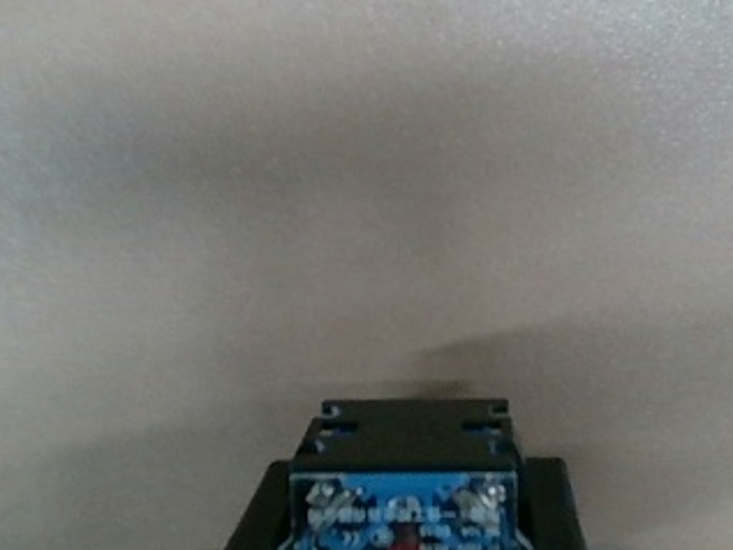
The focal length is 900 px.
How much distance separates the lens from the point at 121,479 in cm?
18.9

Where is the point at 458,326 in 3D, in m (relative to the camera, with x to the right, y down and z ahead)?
(0.018, 0.010, 0.172)

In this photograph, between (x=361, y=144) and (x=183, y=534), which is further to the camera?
(x=183, y=534)

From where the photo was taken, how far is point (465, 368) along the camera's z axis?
6.85 inches

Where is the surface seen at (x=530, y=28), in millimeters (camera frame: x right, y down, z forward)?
(30, -45, 158)

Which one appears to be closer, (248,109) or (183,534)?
(248,109)

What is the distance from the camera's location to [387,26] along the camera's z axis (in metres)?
0.16

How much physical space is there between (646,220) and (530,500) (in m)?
0.06

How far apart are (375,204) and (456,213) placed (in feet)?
0.05

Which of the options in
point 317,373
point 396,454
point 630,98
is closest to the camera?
point 396,454

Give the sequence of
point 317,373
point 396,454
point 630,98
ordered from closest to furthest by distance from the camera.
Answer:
point 396,454, point 630,98, point 317,373

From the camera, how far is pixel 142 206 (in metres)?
0.18

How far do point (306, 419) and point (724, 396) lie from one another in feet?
0.27

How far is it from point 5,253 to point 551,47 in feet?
0.37

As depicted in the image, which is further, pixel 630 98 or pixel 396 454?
pixel 630 98

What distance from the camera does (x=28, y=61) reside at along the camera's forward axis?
17.3cm

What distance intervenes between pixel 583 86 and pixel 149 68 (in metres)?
0.08

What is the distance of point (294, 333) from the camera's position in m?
0.18

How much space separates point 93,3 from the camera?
0.17 m

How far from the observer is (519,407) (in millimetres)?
174

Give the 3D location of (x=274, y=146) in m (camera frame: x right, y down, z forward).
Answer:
(-0.017, -0.024, 0.169)

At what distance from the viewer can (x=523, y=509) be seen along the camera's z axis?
0.14 metres
